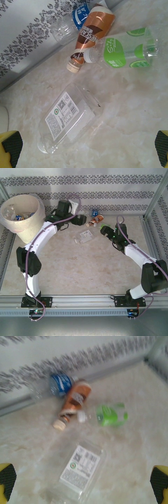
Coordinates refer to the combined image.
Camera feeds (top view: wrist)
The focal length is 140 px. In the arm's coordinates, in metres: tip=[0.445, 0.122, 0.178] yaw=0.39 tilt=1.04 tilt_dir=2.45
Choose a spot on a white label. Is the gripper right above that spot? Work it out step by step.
White label: at (65, 119)
Going straight down, the gripper lands at: (154, 141)
Offset right in the picture: about -0.145 m
Offset up in the picture: about 0.042 m
Picture right, in the arm's axes = (cos(yaw), sin(yaw)) = (cos(0.39), sin(0.39)) = (0.925, 0.380)
Picture up, in the arm's axes = (-sin(yaw), cos(yaw)) = (-0.380, 0.925)
Move = offset right * picture right + offset up * picture up = -0.145 * (0.925, 0.380) + 0.042 * (-0.380, 0.925) = (-0.150, -0.016) m
Goal = tip + move = (0.445, 0.122) + (-0.150, -0.016) = (0.295, 0.106) m
Length of the move = sqrt((-0.150)^2 + (-0.016)^2) = 0.151 m
Lined up (within 0.02 m)? 0.151 >= 0.02, so no
